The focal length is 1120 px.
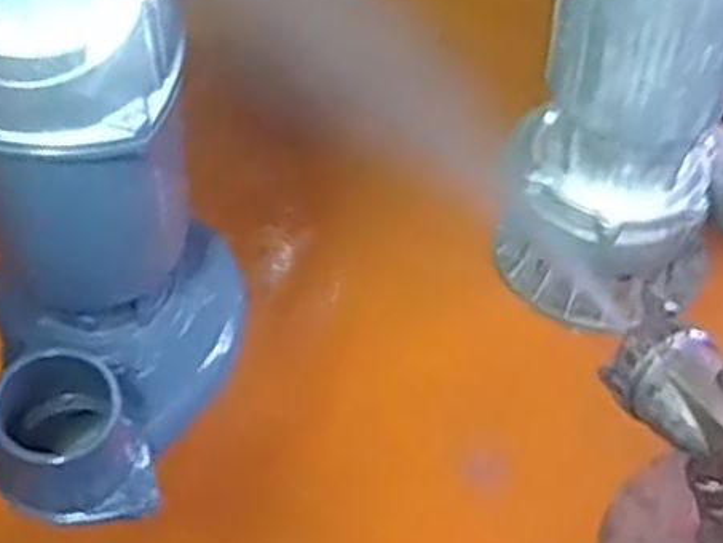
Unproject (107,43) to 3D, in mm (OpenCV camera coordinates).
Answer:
(-114, -103, 519)

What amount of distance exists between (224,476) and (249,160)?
0.68 metres

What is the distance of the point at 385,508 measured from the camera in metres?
1.22

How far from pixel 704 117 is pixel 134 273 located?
1.220 ft

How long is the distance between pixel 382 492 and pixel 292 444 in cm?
12.1

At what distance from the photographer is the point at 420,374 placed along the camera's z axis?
1.22 m

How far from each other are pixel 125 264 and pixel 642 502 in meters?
0.41

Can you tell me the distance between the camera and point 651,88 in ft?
2.23

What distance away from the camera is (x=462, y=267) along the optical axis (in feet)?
3.96

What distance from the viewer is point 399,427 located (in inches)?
48.12

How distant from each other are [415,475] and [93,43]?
2.583ft

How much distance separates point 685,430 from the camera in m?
0.29

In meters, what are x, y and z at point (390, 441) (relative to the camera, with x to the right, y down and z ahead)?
(0.033, 0.188, 1.223)

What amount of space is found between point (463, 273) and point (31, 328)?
0.57 metres

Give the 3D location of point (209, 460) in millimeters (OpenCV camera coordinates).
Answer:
(-176, 222, 1305)

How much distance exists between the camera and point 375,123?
1.91 metres

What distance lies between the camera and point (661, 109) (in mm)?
693

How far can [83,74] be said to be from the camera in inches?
20.56
